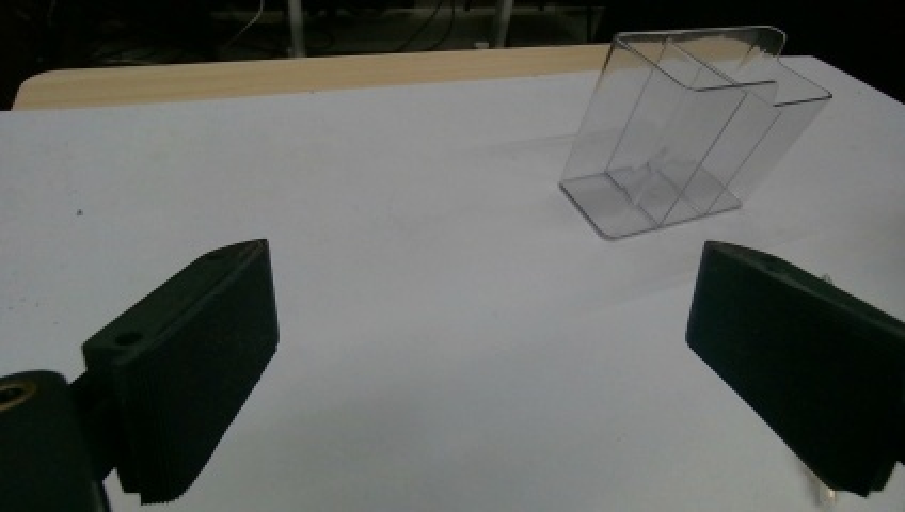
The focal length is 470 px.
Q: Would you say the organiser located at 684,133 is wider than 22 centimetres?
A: no
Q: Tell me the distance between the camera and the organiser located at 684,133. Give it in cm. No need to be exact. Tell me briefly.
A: Estimated at 23 centimetres.
